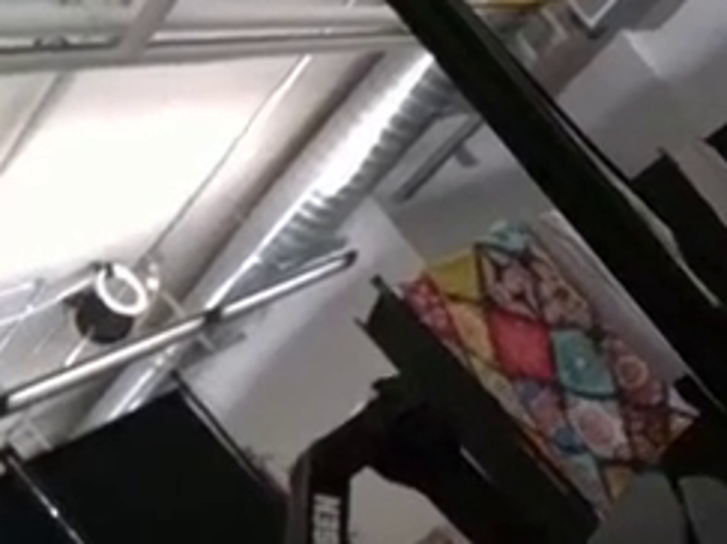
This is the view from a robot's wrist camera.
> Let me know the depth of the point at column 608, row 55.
about 5272mm
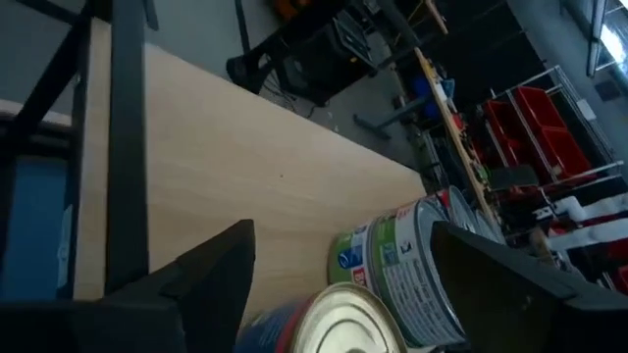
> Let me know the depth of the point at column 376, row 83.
about 3888mm
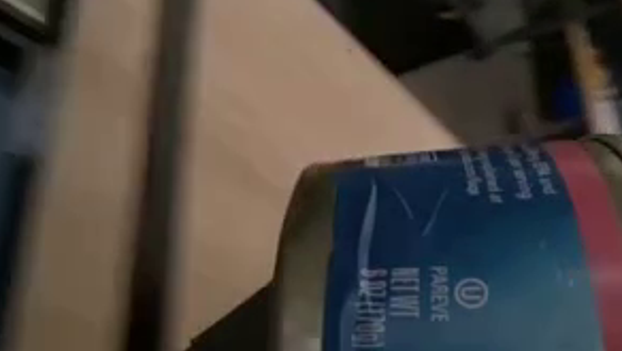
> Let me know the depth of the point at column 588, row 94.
about 2659mm
